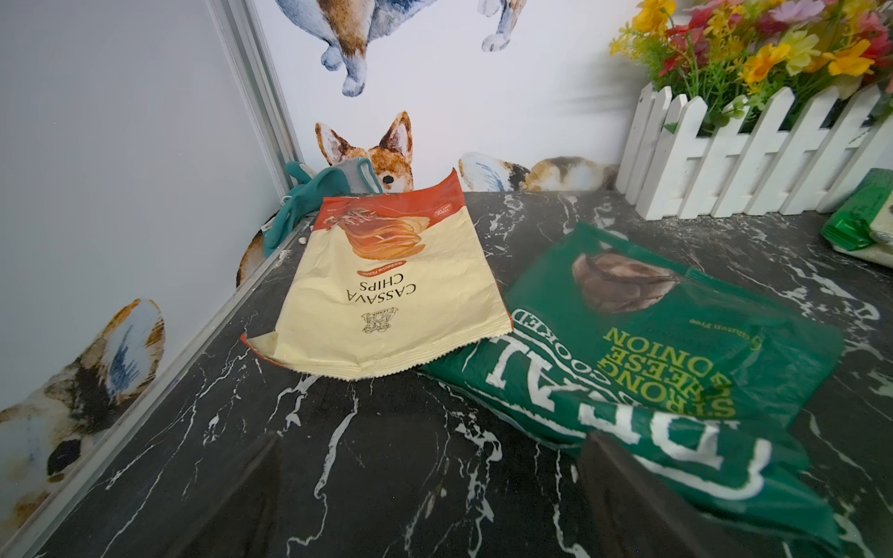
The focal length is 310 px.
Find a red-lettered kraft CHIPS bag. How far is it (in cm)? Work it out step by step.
Location: (392, 297)
Opposite edges: (279, 315), (479, 243)
Span in pixels = √((479 - 279)² + (315 - 243)²) = 213 px
Actual span ≈ 18.5 cm
Distance = focal length · actual span / span in pixels = 310 · 18.5 / 213 = 26.9 cm
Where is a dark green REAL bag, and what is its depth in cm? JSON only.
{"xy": [643, 351], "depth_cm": 19.4}
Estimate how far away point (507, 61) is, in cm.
38.1
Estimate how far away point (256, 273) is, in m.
0.374
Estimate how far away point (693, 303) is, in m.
0.207
